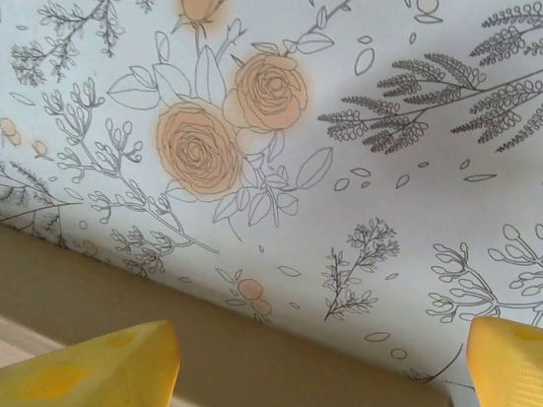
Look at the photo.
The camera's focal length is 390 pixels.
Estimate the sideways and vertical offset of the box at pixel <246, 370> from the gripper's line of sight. Shift it 0.029 meters to the left and 0.057 meters down.
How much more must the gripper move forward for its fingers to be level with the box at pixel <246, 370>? 0.039 meters or so.
